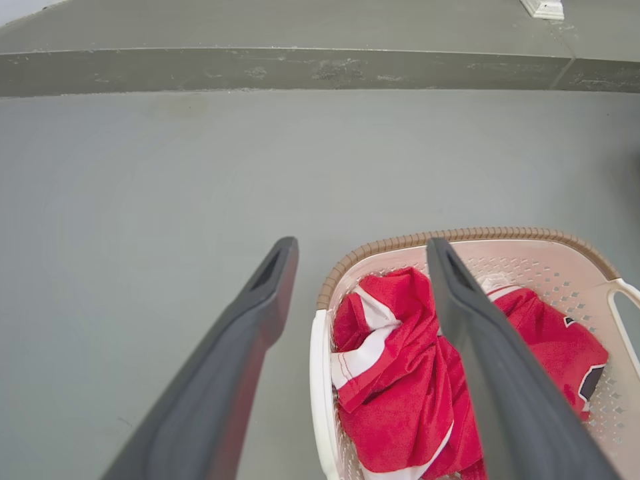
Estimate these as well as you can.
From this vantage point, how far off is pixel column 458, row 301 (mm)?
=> Close to 78 millimeters.
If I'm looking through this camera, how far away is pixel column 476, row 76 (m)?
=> It's 0.549 meters away.
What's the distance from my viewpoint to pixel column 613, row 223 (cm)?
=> It's roughly 45.9 centimeters from the lens.
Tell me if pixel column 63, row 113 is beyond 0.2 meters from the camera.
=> Yes.
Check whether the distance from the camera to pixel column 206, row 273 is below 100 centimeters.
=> Yes.
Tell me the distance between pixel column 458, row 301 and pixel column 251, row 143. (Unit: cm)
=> Best guess: 48.3 centimeters.
